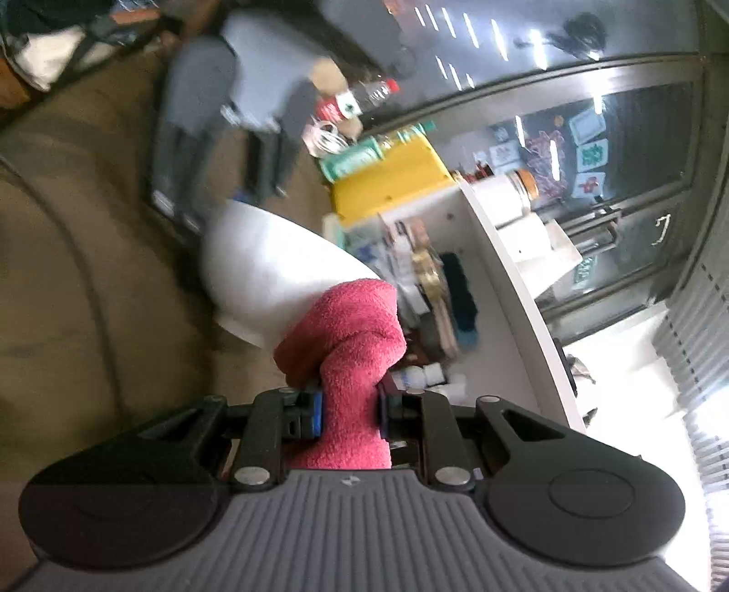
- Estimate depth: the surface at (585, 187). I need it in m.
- Maybe 1.266 metres.
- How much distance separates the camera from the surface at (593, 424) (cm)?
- 219.6 centimetres, roughly.
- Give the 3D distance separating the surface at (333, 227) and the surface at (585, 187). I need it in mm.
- The distance is about 1438 millimetres.
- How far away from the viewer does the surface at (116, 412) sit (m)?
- Roughly 0.122 metres.
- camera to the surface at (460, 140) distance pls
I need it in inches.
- It's 43.3 inches away.
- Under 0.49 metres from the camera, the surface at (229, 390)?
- yes
